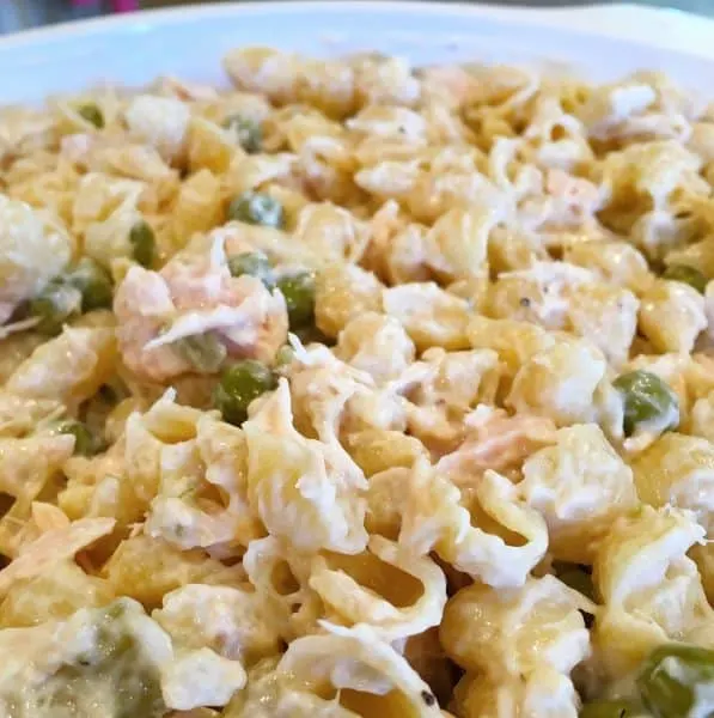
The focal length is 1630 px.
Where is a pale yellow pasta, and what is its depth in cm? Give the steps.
Pixel: (516, 628)
Edge pixels: (440, 632), (584, 626)
Apparent size = sqrt((584 - 440)^2 + (632 - 626)^2) = 144 px
Physical size: about 1.6 cm
Depth = focal length * physical size / apparent size = 1630 * 1.6 / 144 = 18.1 cm
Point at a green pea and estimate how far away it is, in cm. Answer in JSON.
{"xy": [646, 400], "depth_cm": 20.4}
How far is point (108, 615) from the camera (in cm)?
17.4
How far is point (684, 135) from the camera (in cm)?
26.5
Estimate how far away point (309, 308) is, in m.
0.223
